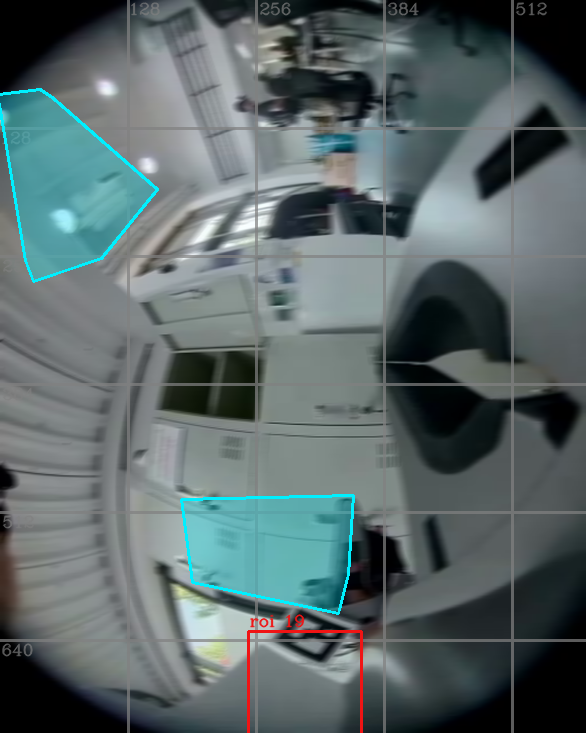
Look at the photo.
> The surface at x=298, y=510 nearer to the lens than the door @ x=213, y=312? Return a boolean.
True
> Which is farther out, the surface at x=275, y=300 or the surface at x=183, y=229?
The surface at x=183, y=229
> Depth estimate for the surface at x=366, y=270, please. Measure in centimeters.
58.2 cm
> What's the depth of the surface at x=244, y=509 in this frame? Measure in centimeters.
39.9 cm
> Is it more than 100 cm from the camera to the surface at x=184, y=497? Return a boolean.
False
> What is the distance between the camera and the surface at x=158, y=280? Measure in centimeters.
176.3 cm
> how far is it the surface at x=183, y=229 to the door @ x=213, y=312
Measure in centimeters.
496.7 cm
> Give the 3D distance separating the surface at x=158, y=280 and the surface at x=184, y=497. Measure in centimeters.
244.6 cm
